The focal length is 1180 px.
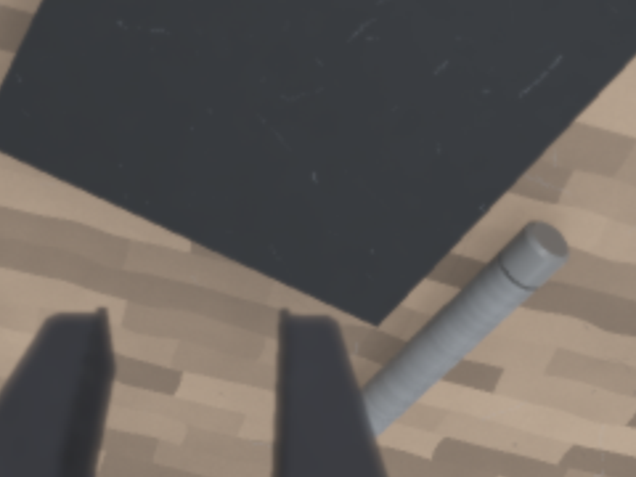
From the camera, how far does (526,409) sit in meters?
0.270

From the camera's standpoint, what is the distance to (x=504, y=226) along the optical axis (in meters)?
0.233

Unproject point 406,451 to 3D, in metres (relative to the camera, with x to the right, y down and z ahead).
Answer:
(0.021, 0.051, 0.285)

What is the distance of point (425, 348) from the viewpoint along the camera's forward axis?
0.807 ft

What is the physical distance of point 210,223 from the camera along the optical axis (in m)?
0.229

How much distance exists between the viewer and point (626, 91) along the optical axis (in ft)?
0.684

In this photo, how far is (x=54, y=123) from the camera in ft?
0.704

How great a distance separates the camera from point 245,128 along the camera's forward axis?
0.212m

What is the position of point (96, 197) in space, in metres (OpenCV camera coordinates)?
(-0.045, -0.008, 0.237)

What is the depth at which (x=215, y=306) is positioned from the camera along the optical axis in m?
0.255
